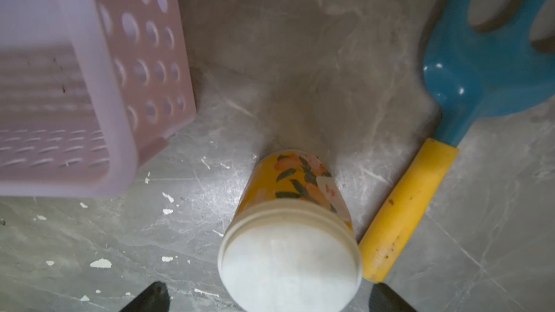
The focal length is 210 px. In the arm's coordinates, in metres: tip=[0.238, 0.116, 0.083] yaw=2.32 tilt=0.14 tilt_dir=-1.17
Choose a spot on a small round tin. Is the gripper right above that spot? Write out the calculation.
Small round tin: at (289, 244)
Spot straight below the gripper: (267, 279)
Offset right in the image ≈ 0.010 m
Offset up in the image ≈ 0.022 m
Image right, in the arm's axes = (cos(yaw), sin(yaw)) = (cos(2.32), sin(2.32)) = (-0.681, 0.732)
Image up, in the arm's axes = (-sin(yaw), cos(yaw)) = (-0.732, -0.681)
Move = offset right × image right + offset up × image up = 0.010 × (-0.681, 0.732) + 0.022 × (-0.732, -0.681) = (-0.023, -0.008) m
New position = tip + move = (0.238, 0.116) + (-0.023, -0.008) = (0.215, 0.108) m
Distance to move = √((-0.023)² + (-0.008)²) = 0.024 m
Lined up (within 0.02 m)? 0.024 ≥ 0.02, so no
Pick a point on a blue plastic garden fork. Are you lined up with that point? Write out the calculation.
Blue plastic garden fork: at (407, 208)
Spot straight below the gripper: (267, 279)
Offset right in the image ≈ 0.085 m
Offset up in the image ≈ 0.009 m
Image right, in the arm's axes = (cos(yaw), sin(yaw)) = (cos(2.32), sin(2.32)) = (-0.681, 0.732)
Image up, in the arm's axes = (-sin(yaw), cos(yaw)) = (-0.732, -0.681)
Move = offset right × image right + offset up × image up = 0.085 × (-0.681, 0.732) + 0.009 × (-0.732, -0.681) = (-0.064, 0.056) m
New position = tip + move = (0.238, 0.116) + (-0.064, 0.056) = (0.174, 0.172) m
Distance to move = √((-0.064)² + 0.056²) = 0.085 m
Lined up (within 0.02 m)? 0.085 ≥ 0.02, so no
